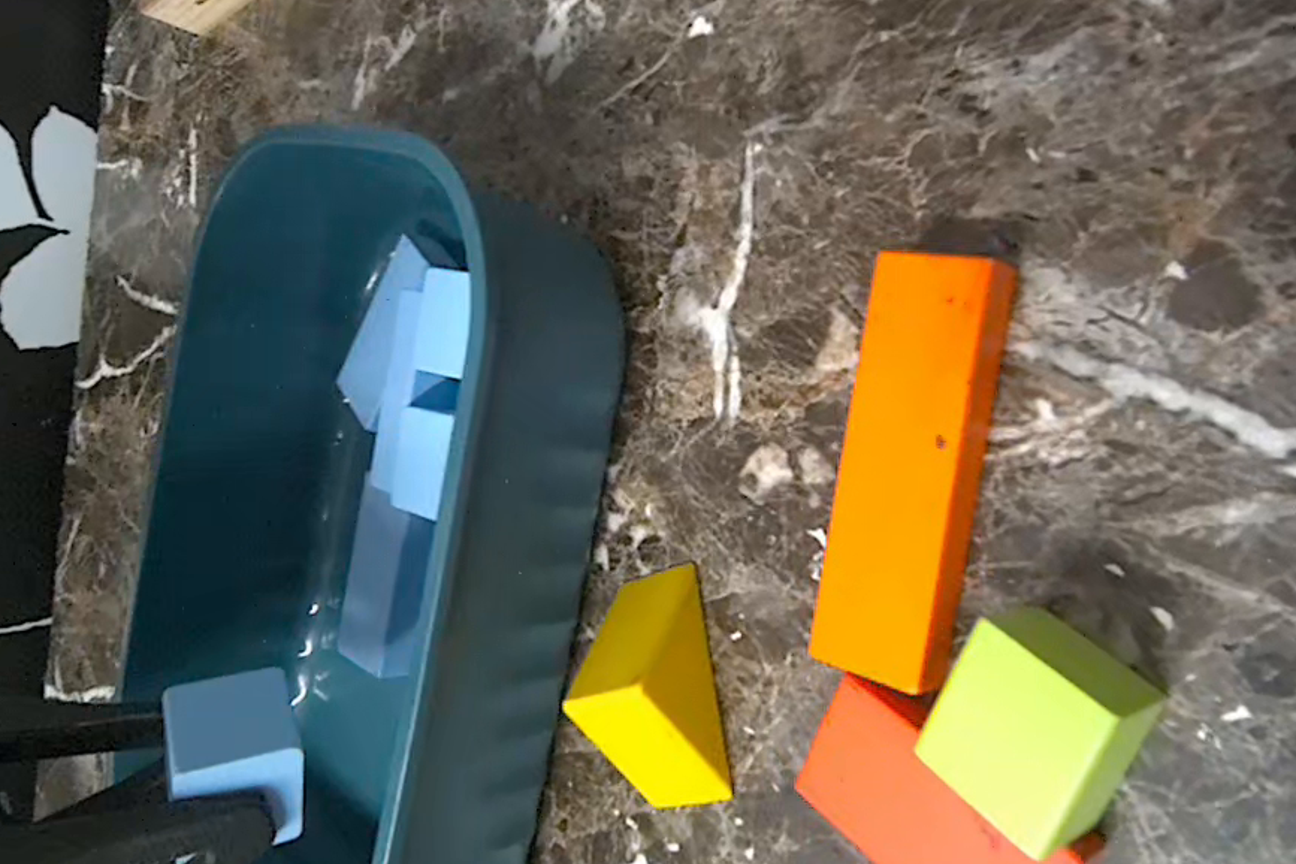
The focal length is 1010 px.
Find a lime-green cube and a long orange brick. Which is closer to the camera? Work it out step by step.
Lime-green cube: pixel (1036, 728), depth ≈ 18.4 cm
Long orange brick: pixel (937, 311), depth ≈ 22.0 cm
Depths: 18.4 < 22.0
Closer: lime-green cube
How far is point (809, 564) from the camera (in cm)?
25.2
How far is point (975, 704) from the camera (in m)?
0.19
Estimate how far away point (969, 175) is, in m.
0.23
